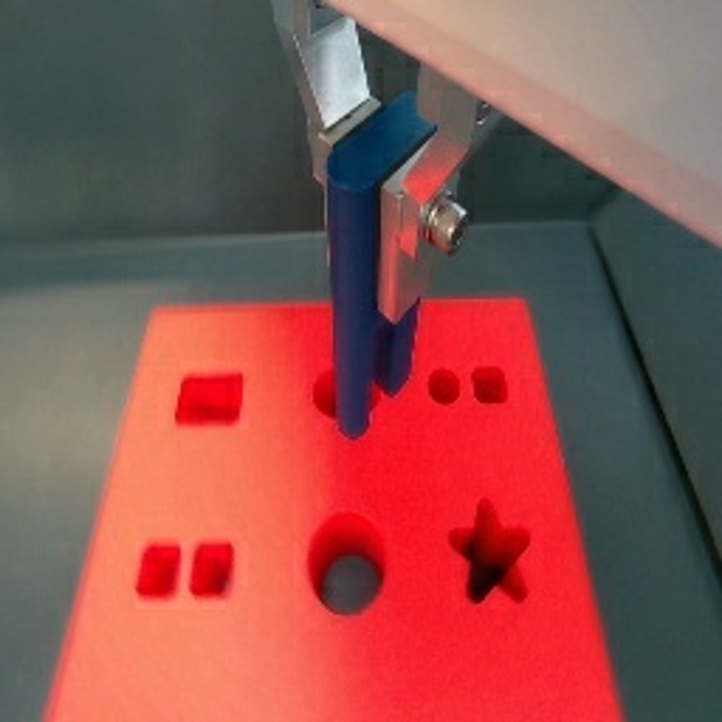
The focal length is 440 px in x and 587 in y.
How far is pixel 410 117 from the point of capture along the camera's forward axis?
4.99 inches

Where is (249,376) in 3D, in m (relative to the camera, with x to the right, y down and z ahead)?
(-0.058, 0.007, 0.246)

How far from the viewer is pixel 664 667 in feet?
0.729

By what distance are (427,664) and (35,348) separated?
1.037ft

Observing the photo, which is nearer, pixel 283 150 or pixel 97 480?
pixel 97 480

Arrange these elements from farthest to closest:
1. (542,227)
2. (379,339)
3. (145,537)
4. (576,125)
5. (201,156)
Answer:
(542,227) → (201,156) → (145,537) → (379,339) → (576,125)

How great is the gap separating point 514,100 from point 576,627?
0.178 m

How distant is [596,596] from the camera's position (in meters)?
0.238

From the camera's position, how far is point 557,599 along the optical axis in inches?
7.52

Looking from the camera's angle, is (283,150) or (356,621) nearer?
(356,621)

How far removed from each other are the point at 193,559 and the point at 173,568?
20 millimetres

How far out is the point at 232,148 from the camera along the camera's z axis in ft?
1.082

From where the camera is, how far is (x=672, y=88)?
0.192ft

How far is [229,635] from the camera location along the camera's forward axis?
18.8 cm

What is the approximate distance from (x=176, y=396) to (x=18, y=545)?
12.2cm

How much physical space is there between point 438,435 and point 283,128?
20.9 cm

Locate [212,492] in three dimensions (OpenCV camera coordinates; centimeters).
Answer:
(-6.9, 4.9, 21.7)

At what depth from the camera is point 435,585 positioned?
0.195 metres

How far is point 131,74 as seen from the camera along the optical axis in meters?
0.294

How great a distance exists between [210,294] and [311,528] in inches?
7.38

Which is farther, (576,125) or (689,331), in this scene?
(689,331)

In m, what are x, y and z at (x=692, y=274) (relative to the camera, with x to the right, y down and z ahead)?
(0.220, -0.042, 0.282)

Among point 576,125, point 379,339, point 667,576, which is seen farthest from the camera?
point 667,576
